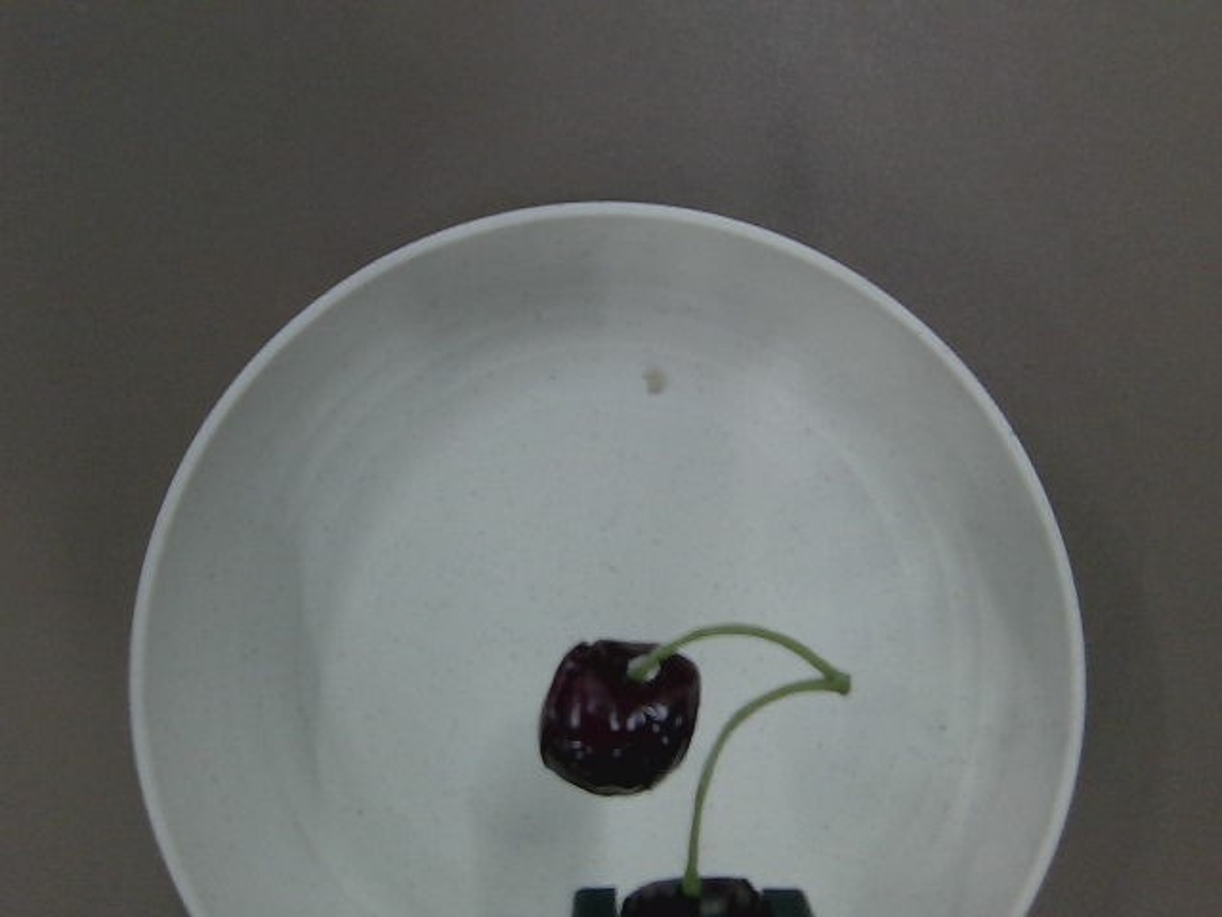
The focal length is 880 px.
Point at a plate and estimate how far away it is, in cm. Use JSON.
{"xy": [566, 425], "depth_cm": 21.0}
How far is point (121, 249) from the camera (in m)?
0.212
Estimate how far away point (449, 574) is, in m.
0.210
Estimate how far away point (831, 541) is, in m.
0.211
